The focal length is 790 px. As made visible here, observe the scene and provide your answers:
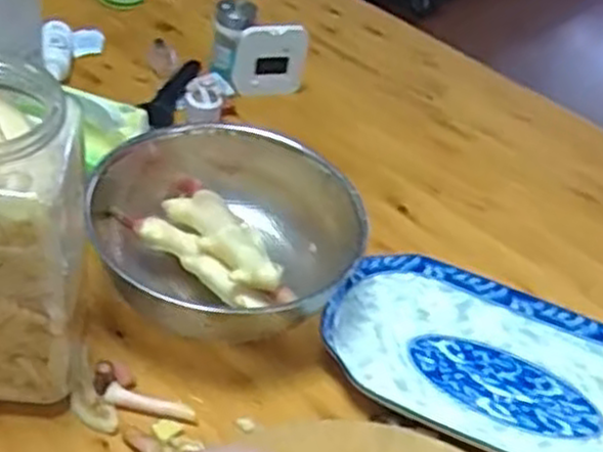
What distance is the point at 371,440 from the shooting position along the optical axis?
1.788 ft

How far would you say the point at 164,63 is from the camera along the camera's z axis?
859 millimetres

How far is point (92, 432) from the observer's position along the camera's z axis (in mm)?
527

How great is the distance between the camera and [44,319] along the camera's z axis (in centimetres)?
47.8

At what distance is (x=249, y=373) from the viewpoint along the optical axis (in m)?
0.587

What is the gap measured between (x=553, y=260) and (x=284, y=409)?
316mm

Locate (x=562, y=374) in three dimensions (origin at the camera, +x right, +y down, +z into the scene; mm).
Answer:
(205, 119, 639)

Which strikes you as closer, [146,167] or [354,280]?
[354,280]

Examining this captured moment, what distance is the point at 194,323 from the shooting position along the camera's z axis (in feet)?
1.808

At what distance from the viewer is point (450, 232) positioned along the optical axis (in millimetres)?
754

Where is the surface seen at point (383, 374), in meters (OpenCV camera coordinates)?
(0.061, 0.114, 0.600)

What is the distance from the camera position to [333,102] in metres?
0.911

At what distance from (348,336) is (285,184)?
150 mm

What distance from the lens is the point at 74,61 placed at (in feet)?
2.747

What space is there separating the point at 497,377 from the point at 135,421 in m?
0.281

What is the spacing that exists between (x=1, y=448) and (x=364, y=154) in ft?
1.533

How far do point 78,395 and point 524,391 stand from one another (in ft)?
1.107

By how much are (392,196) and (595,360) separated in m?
0.237

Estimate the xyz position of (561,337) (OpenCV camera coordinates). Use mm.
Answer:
(207, 91, 651)
